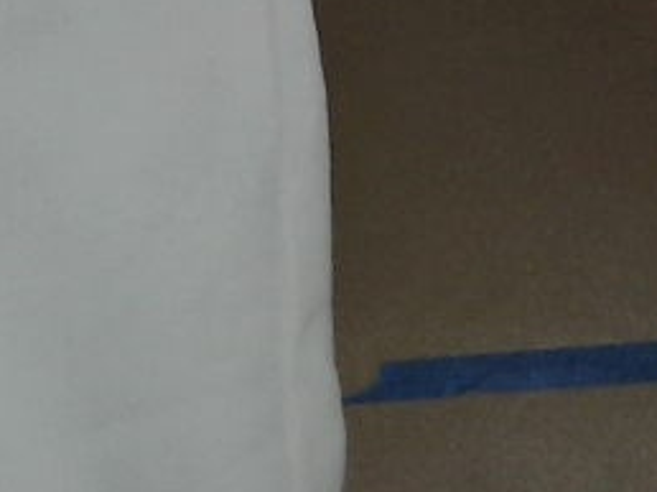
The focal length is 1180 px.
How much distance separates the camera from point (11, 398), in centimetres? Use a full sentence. In this image, the depth of point (11, 398) is roughly 20.5 centimeters.
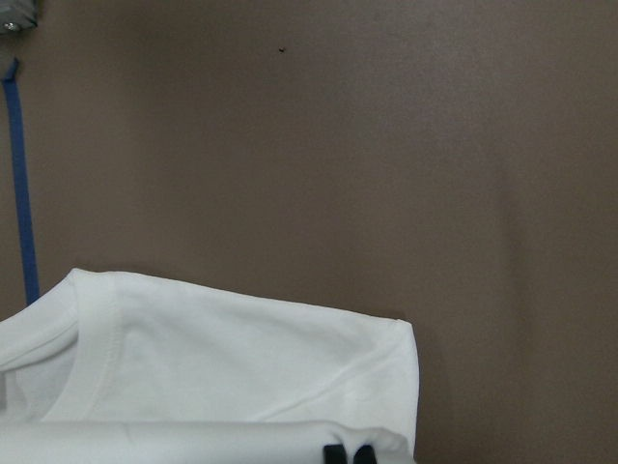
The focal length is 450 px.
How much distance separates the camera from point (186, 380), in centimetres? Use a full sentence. In this image, the depth of point (186, 380) is roughly 27.3 centimeters.
